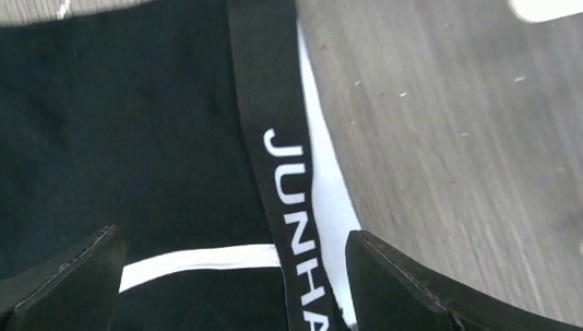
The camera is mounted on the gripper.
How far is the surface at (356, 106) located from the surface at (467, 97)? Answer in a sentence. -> The 3D distance between the surface at (356, 106) and the surface at (467, 97) comes to 5.0 cm.
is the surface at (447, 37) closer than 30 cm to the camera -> yes
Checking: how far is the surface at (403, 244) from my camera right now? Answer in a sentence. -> The depth at the surface at (403, 244) is 21.7 cm.
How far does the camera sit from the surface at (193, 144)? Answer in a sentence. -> In this image, the depth of the surface at (193, 144) is roughly 20.6 cm.
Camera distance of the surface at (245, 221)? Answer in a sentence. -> In camera coordinates, the surface at (245, 221) has a depth of 20.4 cm.
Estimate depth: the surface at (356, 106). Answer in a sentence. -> Measured from the camera, the surface at (356, 106) is 21.7 cm away.
